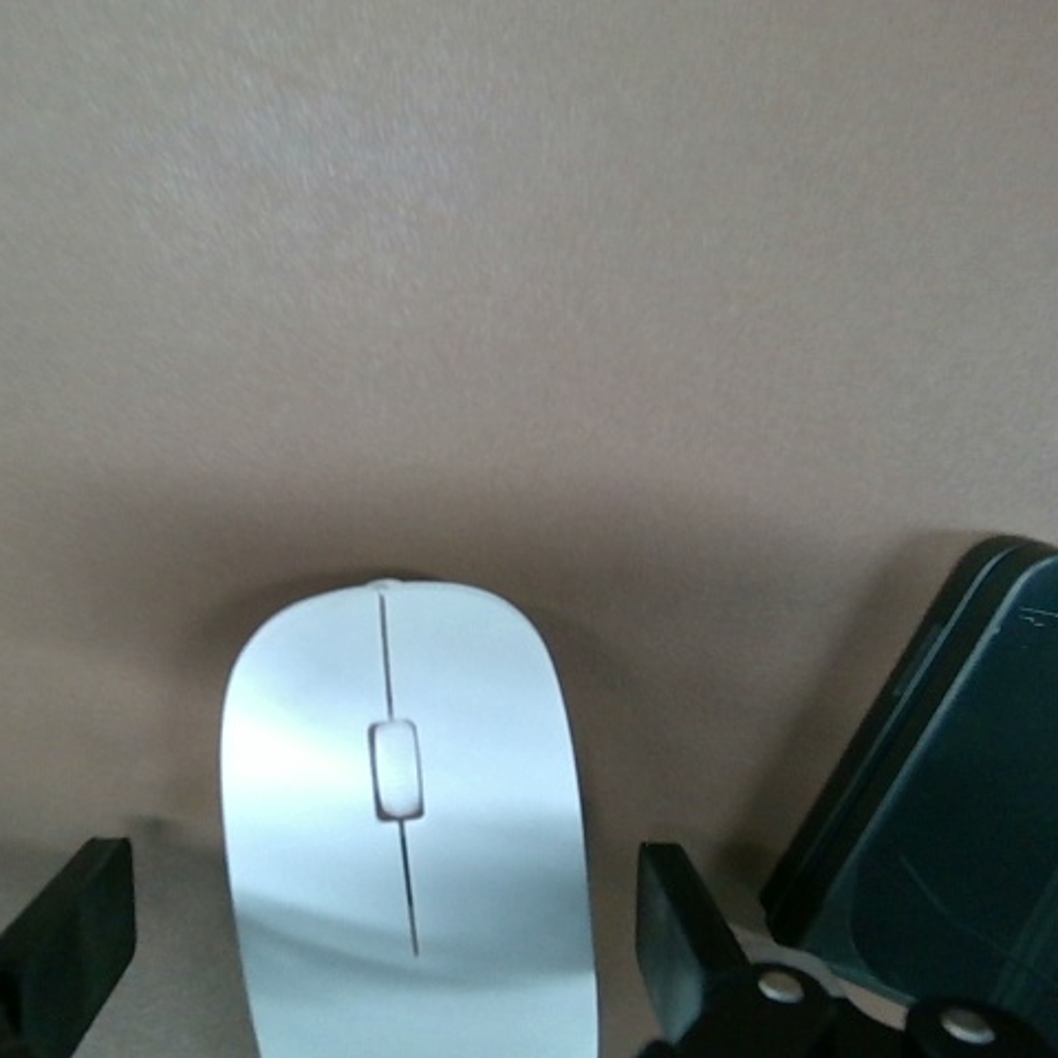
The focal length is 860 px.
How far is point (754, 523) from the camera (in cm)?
15.4
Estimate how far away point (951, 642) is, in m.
0.155
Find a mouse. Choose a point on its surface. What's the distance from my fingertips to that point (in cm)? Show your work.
Where the fingertips would meet: at (387, 861), depth ≈ 16.4 cm
Mouse: at (402, 792), depth ≈ 14.5 cm
Forward = object depth - fingertip depth = 14.5 - 16.4 = -1.9 cm
Right of the fingertips ≈ 0.4 cm
Down from the fingertips ≈ -1.9 cm
Straight-line distance = sqrt(forward^2 + right^2 + down^2) = sqrt((-1.9)^2 + 0.4^2 + (-1.9)^2) = 2.7 cm
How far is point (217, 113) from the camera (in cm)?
13.7
